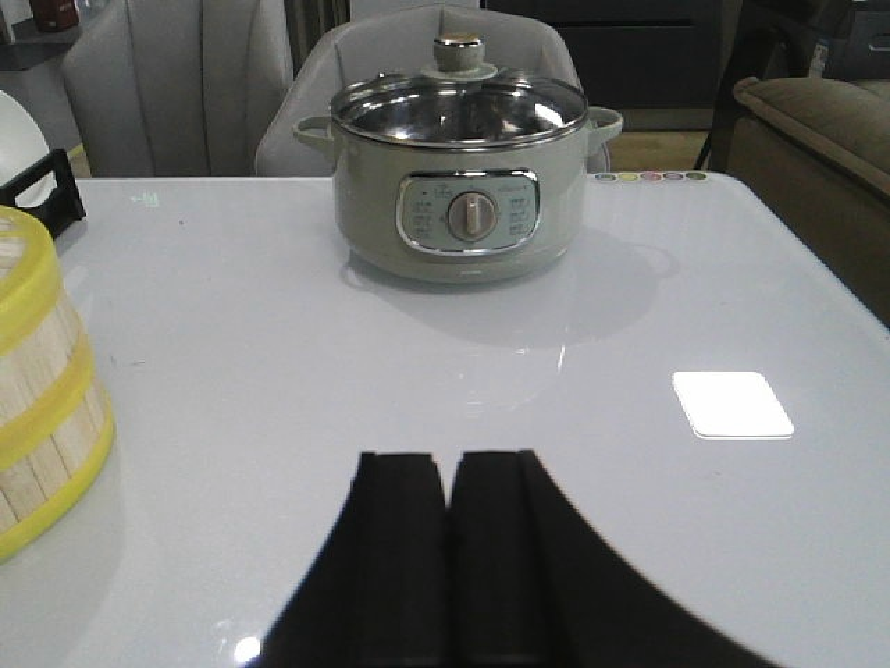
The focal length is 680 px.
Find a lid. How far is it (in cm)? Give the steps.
Position in the image: (465, 105)
Endpoints: (341, 91), (580, 91)
Apparent span = 580 − 341 = 239 px
Real span ≈ 22.7 cm
Depth = focal length × real span / apparent span = 680 × 22.7 / 239 = 64.6 cm
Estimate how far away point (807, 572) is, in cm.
37.6
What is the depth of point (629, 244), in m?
0.710
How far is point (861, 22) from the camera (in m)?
1.588
